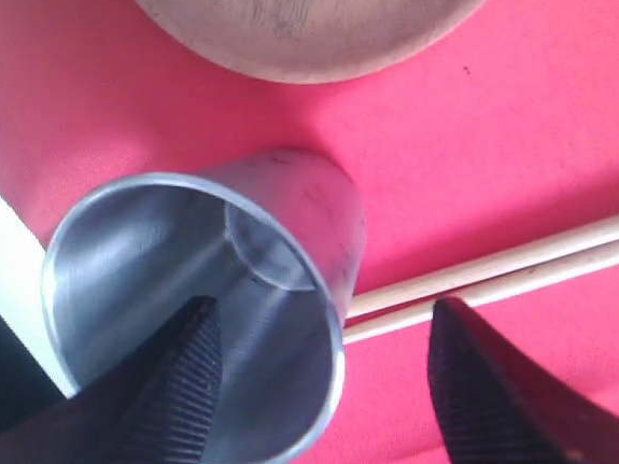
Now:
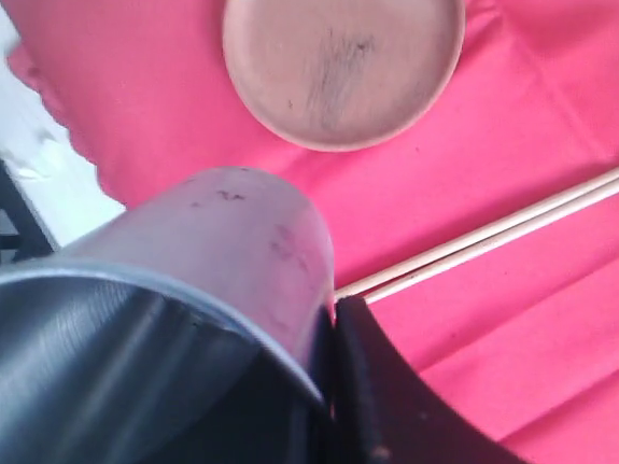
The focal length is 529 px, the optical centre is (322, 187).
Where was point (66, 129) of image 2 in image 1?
out of view
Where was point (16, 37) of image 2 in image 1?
out of view
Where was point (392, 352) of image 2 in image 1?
on the gripper
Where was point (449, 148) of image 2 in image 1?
[535, 68]
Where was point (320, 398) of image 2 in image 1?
on the gripper
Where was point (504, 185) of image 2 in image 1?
out of view
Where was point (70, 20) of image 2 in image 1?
out of view
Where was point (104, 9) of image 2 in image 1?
out of view
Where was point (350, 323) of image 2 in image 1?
on the gripper
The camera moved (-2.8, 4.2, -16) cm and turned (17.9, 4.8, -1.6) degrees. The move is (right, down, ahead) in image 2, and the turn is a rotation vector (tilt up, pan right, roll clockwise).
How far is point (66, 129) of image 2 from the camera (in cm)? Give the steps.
Match in image 1: out of view, so can't triangulate
Estimated depth ~ 38.2 cm
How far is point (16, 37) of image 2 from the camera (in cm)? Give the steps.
Match in image 1: out of view, so can't triangulate
Estimated depth ~ 38.8 cm
